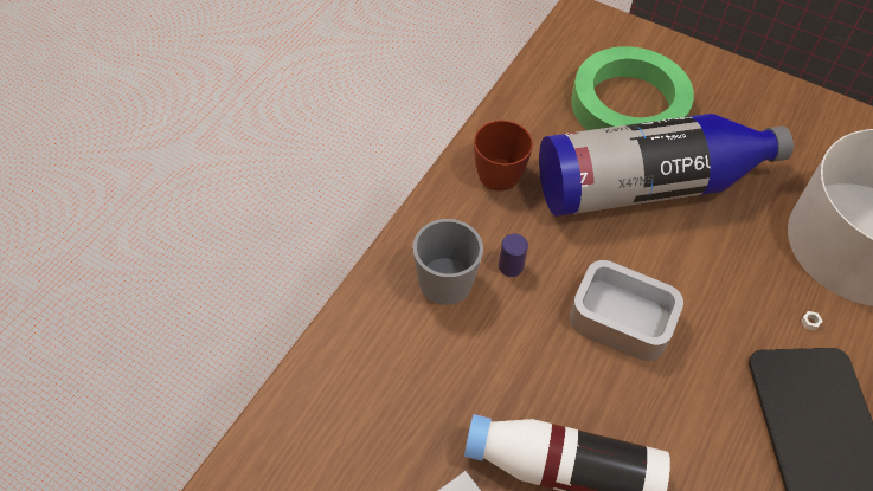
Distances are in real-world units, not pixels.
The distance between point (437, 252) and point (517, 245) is 66 mm.
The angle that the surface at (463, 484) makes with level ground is 0°.
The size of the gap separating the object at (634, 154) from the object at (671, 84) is 9 mm.
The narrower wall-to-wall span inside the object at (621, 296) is 44 mm.
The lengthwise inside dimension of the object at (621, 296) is 65 mm.
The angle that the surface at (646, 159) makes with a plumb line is 58°.
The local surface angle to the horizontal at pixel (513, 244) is 0°.
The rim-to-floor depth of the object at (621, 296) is 21 mm.
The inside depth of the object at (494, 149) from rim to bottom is 43 mm.
